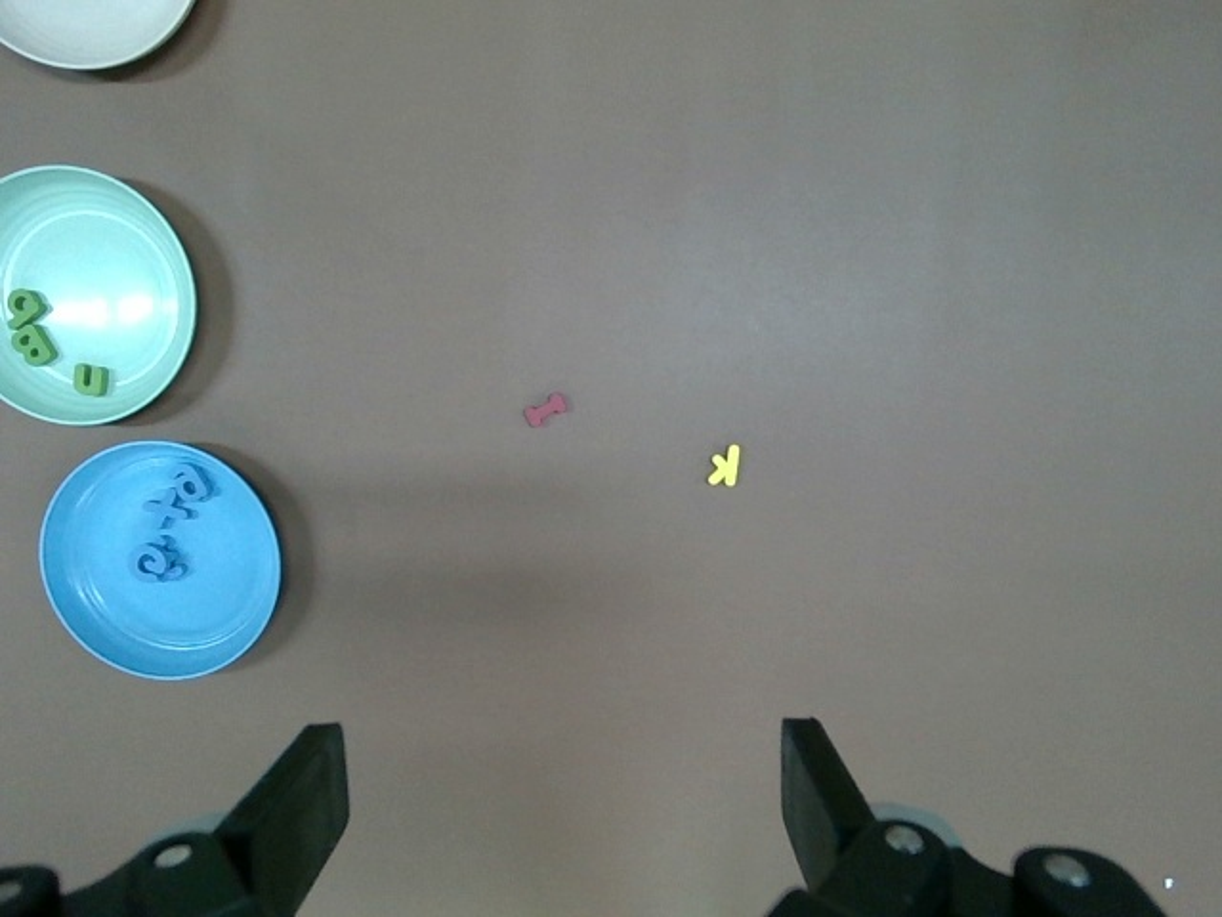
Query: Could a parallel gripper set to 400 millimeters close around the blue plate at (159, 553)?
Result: yes
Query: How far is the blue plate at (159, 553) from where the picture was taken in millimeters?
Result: about 602 millimeters
